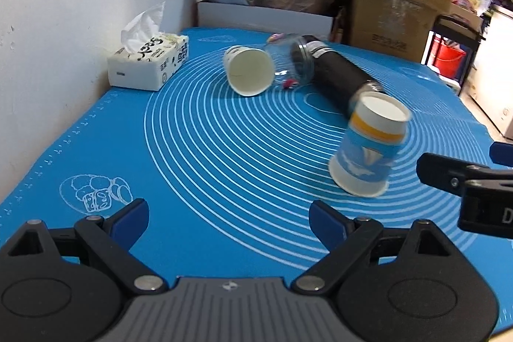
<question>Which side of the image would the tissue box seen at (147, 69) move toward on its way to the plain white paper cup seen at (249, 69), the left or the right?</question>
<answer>right</answer>
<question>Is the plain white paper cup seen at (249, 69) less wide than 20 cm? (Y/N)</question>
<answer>Y</answer>
